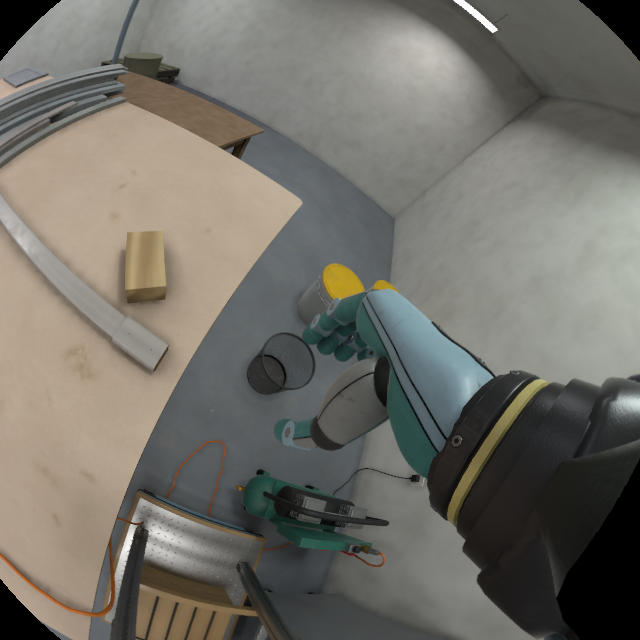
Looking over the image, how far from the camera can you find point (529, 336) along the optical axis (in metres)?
0.847

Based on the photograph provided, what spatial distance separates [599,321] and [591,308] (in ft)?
0.254

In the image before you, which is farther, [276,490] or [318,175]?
[318,175]

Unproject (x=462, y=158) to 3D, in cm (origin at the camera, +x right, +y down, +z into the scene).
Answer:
(178.9, -202.7, 228.8)

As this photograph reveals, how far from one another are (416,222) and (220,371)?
101.53 inches

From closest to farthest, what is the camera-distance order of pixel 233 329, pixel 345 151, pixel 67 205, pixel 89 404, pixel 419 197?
pixel 89 404 < pixel 67 205 < pixel 233 329 < pixel 345 151 < pixel 419 197

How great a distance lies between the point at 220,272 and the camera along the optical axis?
456mm

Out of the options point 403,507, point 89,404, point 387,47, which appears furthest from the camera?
point 387,47

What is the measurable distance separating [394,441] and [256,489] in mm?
799

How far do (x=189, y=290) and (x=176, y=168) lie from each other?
386 millimetres

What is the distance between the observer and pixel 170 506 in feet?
2.032

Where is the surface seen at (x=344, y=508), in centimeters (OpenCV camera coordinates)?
(9.0, 69.6, 72.9)

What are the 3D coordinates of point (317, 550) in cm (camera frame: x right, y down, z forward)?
(-1.4, 124.5, 93.0)

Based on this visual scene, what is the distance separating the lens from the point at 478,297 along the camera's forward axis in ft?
4.149

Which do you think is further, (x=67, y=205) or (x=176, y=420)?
(x=176, y=420)

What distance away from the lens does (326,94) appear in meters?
2.149

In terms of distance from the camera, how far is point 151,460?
30.23 inches

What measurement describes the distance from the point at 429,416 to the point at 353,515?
0.923 meters

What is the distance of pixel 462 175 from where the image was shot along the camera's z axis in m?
2.162

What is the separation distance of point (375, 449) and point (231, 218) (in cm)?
137.9

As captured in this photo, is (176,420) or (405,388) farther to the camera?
(176,420)

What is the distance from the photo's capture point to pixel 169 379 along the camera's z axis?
1.066 ft

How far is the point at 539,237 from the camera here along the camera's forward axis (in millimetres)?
985
